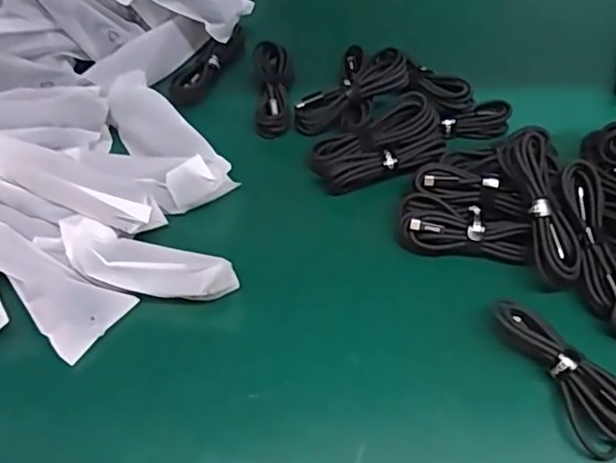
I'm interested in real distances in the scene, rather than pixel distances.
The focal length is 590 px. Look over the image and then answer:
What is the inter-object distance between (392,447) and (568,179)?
23.2cm

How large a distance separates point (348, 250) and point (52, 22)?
0.375 m

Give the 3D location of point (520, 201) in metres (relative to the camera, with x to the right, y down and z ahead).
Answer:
(0.163, -0.023, 0.452)

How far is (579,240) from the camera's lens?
1.393 ft

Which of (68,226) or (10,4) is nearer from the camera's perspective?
(68,226)

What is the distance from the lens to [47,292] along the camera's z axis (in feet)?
1.404

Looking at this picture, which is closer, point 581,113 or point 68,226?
point 68,226

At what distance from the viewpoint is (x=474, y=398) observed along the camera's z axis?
0.401 metres

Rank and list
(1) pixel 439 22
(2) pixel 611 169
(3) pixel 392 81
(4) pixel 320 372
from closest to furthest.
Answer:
(4) pixel 320 372, (2) pixel 611 169, (3) pixel 392 81, (1) pixel 439 22

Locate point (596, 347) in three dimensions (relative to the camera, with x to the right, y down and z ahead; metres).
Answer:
(0.202, 0.081, 0.414)

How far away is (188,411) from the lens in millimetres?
403

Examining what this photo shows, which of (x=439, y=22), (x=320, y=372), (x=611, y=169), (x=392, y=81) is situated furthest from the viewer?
(x=439, y=22)

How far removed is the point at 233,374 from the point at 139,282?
0.094m

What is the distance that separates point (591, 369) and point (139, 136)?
1.342 feet

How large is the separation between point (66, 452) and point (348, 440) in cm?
19.0

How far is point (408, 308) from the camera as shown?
0.438 metres

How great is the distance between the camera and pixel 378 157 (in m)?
0.493

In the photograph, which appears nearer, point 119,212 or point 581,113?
point 119,212

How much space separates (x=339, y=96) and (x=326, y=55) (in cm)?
11.0

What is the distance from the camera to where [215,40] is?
0.598 m

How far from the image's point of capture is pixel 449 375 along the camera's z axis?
1.340 ft

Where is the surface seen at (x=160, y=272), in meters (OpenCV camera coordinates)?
(-0.104, 0.029, 0.418)

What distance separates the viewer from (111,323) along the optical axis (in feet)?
1.430
